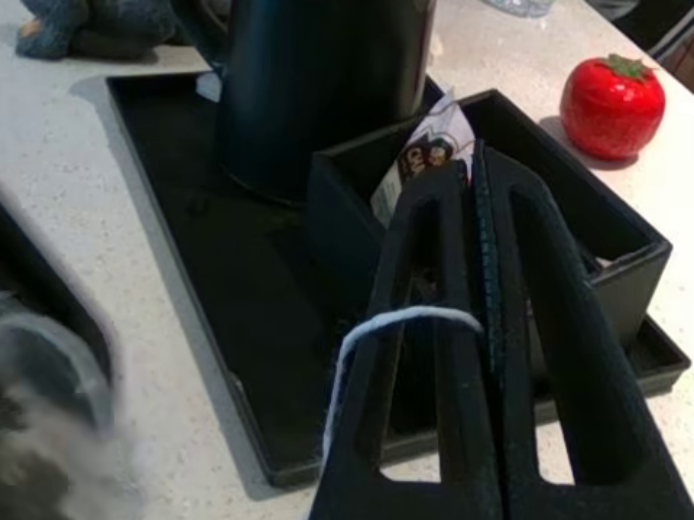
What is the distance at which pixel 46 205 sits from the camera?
56.4 centimetres

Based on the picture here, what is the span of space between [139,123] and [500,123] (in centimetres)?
25.5

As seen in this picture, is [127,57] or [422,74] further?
[127,57]

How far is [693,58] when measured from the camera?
145.8 cm

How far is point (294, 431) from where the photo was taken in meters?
0.450

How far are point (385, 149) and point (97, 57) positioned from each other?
0.286m

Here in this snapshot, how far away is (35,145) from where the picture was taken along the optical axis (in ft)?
2.005

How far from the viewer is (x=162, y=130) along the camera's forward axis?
2.108 ft

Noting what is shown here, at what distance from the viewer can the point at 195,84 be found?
0.689 m

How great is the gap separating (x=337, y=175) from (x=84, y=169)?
0.592 ft

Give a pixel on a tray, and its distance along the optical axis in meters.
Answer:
(219,278), 0.532 meters

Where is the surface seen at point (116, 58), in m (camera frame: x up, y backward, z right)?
(0.156, -0.720, -0.176)

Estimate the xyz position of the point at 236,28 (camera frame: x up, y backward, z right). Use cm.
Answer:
(14.1, -56.3, -6.6)

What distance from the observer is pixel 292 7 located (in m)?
0.527

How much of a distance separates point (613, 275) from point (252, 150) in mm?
245

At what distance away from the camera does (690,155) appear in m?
0.717

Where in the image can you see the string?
(392, 321)
